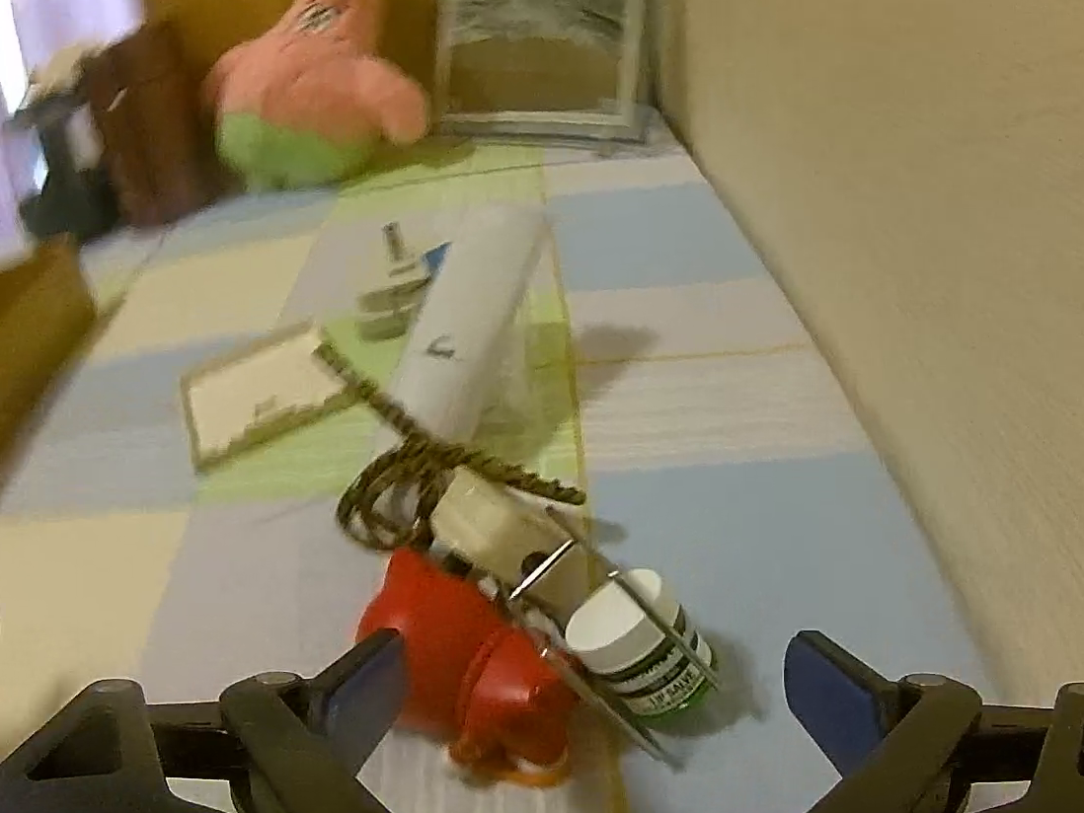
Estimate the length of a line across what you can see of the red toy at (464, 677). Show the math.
Actual size ≈ 7.1 cm
Opposite edges: (377, 594), (564, 774)
Size in the image = √((564 − 377)² + (774 − 594)²) = 260 px
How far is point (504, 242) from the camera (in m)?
0.295
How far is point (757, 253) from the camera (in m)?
0.425
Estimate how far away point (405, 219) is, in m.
0.494
